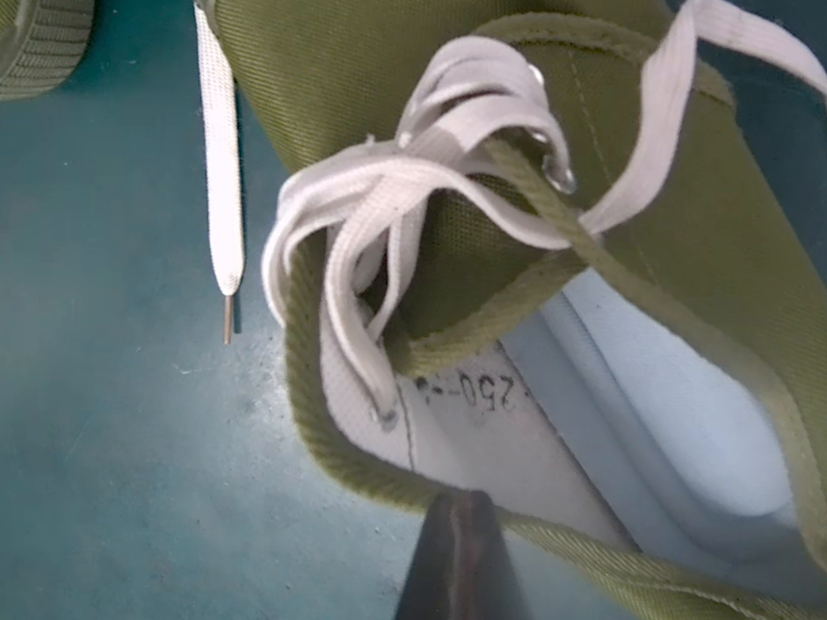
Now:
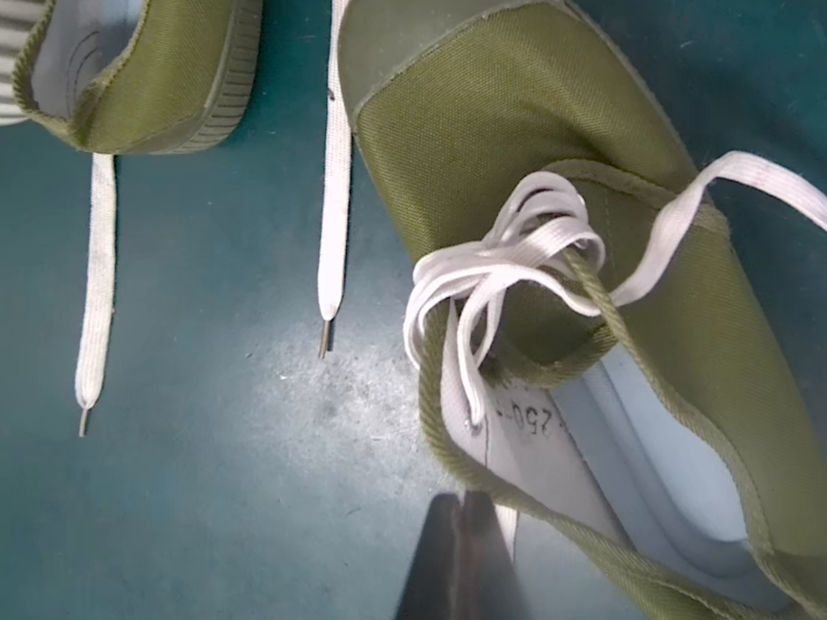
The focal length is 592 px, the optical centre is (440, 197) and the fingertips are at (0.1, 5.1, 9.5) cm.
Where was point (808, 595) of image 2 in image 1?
out of view
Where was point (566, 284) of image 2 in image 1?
[500, 190]
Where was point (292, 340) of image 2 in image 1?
[191, 325]
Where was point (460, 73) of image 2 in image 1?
out of view
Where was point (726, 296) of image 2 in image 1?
[740, 189]
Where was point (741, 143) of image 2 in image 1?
out of view
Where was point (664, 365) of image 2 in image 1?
[675, 287]
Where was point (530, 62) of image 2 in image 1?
out of view
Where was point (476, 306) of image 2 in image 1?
[360, 238]
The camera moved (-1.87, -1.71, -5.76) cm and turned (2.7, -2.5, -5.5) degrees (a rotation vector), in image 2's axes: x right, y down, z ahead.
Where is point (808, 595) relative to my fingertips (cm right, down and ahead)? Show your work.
Match in image 1: out of view, so can't triangulate
Estimated depth ≈ 16.9 cm
Right of the camera ≈ 10.5 cm
Down from the camera ≈ 10.6 cm
From the fingertips = (right, down, depth) - fingertips = (10.5, 10.6, 16.9) - (0.1, 5.1, 9.5) = (10.4, 5.5, 7.4) cm
Would the fingertips close on that exact spot? no
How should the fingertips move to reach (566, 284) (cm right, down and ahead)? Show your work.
Match in image 1: (500, 190)
Lens distortion: small, but non-square pixels can throw off triangulation
Estimated depth ≈ 16.2 cm
Right of the camera ≈ 3.4 cm
Down from the camera ≈ 2.2 cm
From the fingertips = (right, down, depth) - fingertips = (3.4, 2.2, 16.2) - (0.1, 5.1, 9.5) = (3.3, -2.9, 6.7) cm
Would the fingertips close on that exact spot? no
